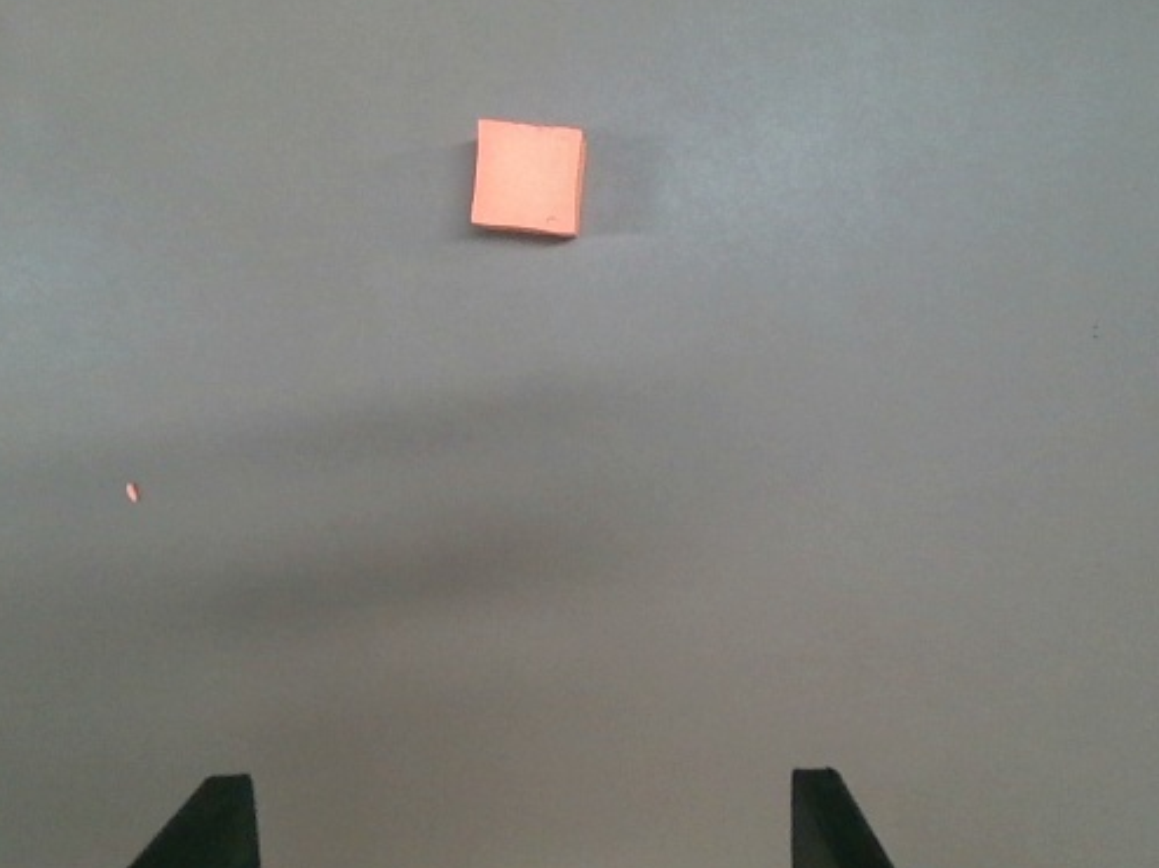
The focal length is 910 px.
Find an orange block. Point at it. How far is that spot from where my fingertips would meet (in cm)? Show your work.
Where the fingertips would meet: pixel (525, 784), depth ~ 16.4 cm
Orange block: pixel (529, 174), depth ~ 54.5 cm
Forward = object depth - fingertip depth = 54.5 - 16.4 = 38.1 cm
Right of the fingertips ~ -2.3 cm
Down from the fingertips ~ -22.7 cm
Distance = sqrt(forward**2 + right**2 + down**2) = sqrt(38.1**2 + (-2.3)**2 + (-22.7)**2) = 44.4 cm
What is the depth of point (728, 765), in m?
0.67
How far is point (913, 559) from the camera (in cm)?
63.3
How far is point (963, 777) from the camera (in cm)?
66.6
